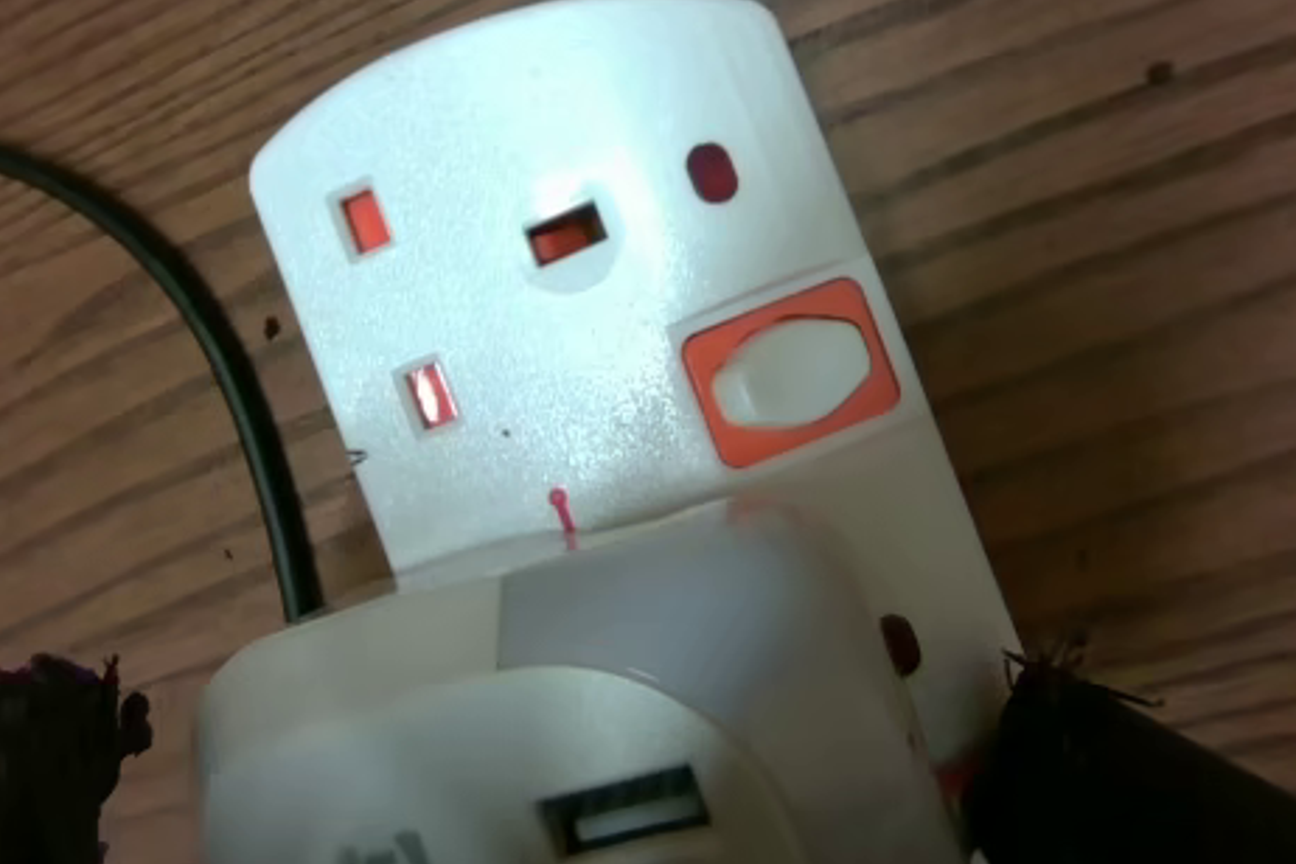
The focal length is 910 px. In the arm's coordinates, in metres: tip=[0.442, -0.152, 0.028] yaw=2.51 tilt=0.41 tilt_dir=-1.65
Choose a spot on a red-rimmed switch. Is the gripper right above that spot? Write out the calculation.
Red-rimmed switch: pixel (798, 380)
Spot straight below the gripper: (559, 711)
Offset right in the picture: about 0.023 m
Offset up in the picture: about 0.034 m
Picture right, in the arm's axes = (cos(yaw), sin(yaw)) = (cos(2.51), sin(2.51)) = (-0.807, 0.590)
Picture up, in the arm's axes = (-sin(yaw), cos(yaw)) = (-0.590, -0.807)
Move = offset right * picture right + offset up * picture up = 0.023 * (-0.807, 0.590) + 0.034 * (-0.590, -0.807) = (-0.039, -0.014) m
Goal = tip + move = (0.442, -0.152) + (-0.039, -0.014) = (0.403, -0.166) m
Distance to move = sqrt((-0.039)^2 + (-0.014)^2) = 0.041 m
Lined up (within 0.02 m)? 0.041 >= 0.02, so no
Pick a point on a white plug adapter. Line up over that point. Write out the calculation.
White plug adapter: pixel (598, 716)
Spot straight below the gripper: (559, 711)
Offset right in the picture: about 0.008 m
Offset up in the picture: about 0.011 m
Picture right, in the arm's axes = (cos(yaw), sin(yaw)) = (cos(2.51), sin(2.51)) = (-0.807, 0.590)
Picture up, in the arm's axes = (-sin(yaw), cos(yaw)) = (-0.590, -0.807)
Move = offset right * picture right + offset up * picture up = 0.008 * (-0.807, 0.590) + 0.011 * (-0.590, -0.807) = (-0.013, -0.004) m
Goal = tip + move = (0.442, -0.152) + (-0.013, -0.004) = (0.429, -0.156) m
Distance to move = sqrt((-0.013)^2 + (-0.004)^2) = 0.014 m
Lined up already (within 0.02 m)? 0.014 < 0.02, so yes
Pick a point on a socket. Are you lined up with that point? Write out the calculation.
Socket: pixel (511, 186)
Spot straight below the gripper: (559, 711)
Offset right in the picture: about -0.009 m
Offset up in the picture: about 0.056 m
Picture right, in the arm's axes = (cos(yaw), sin(yaw)) = (cos(2.51), sin(2.51)) = (-0.807, 0.590)
Picture up, in the arm's axes = (-sin(yaw), cos(yaw)) = (-0.590, -0.807)
Move = offset right * picture right + offset up * picture up = -0.009 * (-0.807, 0.590) + 0.056 * (-0.590, -0.807) = (-0.026, -0.051) m
Goal = tip + move = (0.442, -0.152) + (-0.026, -0.051) = (0.416, -0.203) m
Distance to move = sqrt((-0.026)^2 + (-0.051)^2) = 0.057 m
Lined up (within 0.02 m)? 0.057 >= 0.02, so no
